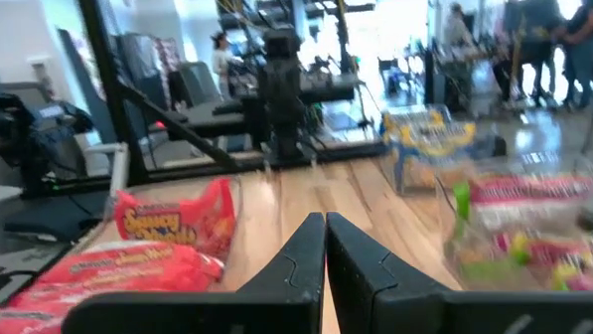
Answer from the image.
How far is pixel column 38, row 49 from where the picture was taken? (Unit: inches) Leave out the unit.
144.2
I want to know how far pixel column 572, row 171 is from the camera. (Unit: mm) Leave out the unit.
340
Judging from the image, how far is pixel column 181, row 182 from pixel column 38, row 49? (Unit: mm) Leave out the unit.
4209
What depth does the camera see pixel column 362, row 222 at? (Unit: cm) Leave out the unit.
49.2
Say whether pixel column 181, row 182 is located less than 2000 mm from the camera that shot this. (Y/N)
Y.
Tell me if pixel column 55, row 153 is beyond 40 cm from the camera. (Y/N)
Y.
